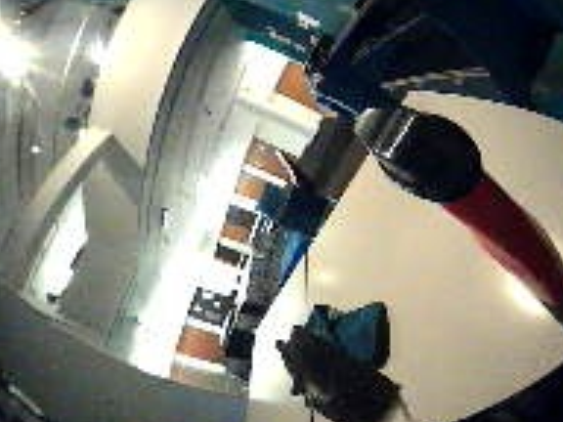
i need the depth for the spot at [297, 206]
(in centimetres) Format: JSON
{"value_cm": 228}
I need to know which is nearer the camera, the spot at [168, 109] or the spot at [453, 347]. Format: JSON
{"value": "spot at [453, 347]"}
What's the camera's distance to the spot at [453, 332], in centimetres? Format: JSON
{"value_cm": 23}
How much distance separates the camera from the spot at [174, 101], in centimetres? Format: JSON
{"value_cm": 388}
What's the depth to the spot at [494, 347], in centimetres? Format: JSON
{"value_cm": 16}
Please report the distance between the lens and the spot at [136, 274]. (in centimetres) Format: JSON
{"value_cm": 415}
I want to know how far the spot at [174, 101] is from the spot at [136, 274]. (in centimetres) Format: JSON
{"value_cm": 344}
